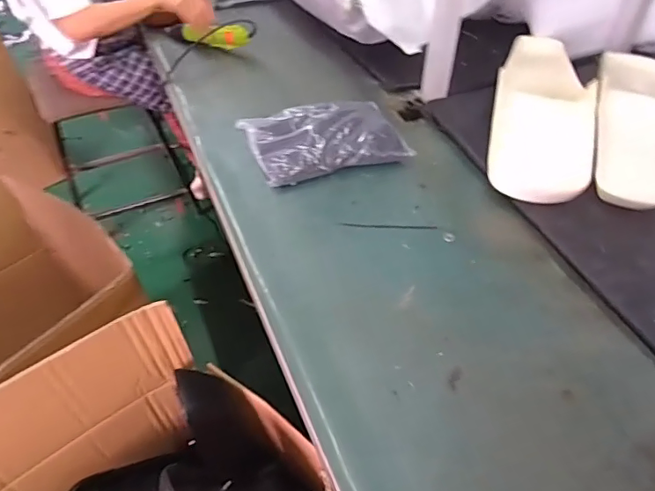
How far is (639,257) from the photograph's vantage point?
0.72m

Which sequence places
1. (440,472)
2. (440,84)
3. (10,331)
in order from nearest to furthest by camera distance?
(440,472) < (440,84) < (10,331)

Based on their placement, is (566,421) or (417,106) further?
(417,106)

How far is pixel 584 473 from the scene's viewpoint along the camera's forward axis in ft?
1.79

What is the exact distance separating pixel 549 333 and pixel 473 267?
6.15 inches

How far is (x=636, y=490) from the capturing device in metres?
0.53

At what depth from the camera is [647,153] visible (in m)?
0.80

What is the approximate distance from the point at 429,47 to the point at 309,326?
0.66 m

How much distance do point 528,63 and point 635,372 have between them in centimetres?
72.4

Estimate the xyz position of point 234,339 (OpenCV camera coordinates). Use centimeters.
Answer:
(-28.6, 29.2, 156.6)

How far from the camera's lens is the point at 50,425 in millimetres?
748

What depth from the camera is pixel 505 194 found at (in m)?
0.84

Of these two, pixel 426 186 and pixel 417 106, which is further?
pixel 417 106

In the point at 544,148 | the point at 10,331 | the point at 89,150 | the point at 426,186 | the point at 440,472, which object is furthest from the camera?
the point at 89,150

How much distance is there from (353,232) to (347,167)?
176 mm

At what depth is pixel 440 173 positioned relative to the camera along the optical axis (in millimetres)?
929

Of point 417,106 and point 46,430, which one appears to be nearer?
point 46,430

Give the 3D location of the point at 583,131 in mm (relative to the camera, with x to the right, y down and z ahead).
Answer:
(453, -202, 844)

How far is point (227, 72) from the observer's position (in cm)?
133.3

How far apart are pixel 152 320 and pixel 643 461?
0.68 meters

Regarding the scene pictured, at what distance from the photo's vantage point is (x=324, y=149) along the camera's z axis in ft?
3.07

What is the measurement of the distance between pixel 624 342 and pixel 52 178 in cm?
210.6

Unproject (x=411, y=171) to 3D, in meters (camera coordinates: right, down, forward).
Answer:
(0.164, -0.144, 0.950)
